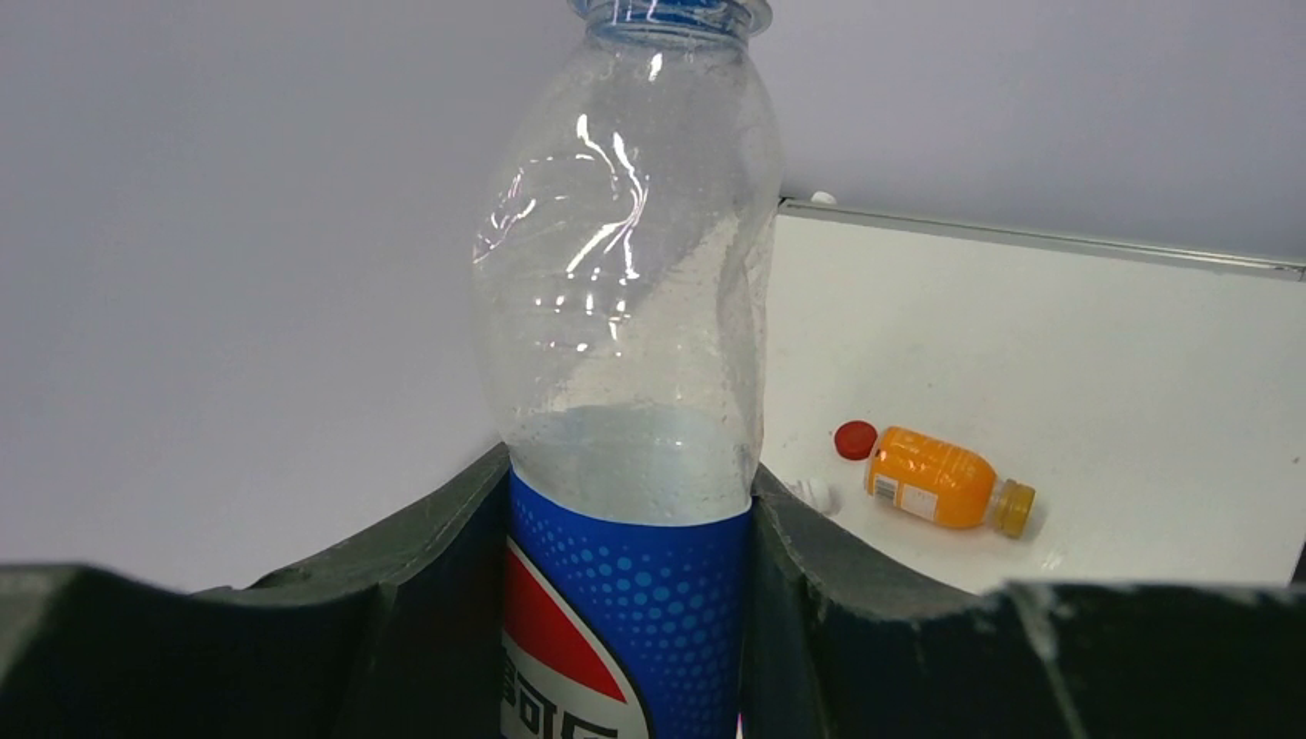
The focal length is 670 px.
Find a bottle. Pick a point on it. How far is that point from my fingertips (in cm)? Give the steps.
Where the fingertips would meet: pixel (626, 453), depth ≈ 14.9 cm
Bottle: pixel (932, 478), depth ≈ 51.1 cm
Ahead = object depth − fingertip depth = 51.1 − 14.9 = 36.2 cm
Right of the fingertips ≈ 22.3 cm
Down from the fingertips ≈ 6.0 cm
Straight-line distance = √(ahead² + right² + down²) = √(36.2² + 22.3² + 6.0²) = 42.9 cm
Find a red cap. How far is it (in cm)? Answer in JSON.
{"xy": [855, 438], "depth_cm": 62.5}
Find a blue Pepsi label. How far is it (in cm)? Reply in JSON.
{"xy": [622, 593], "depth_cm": 9.0}
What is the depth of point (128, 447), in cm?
56.7
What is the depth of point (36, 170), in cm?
48.0
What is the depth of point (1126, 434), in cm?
53.7
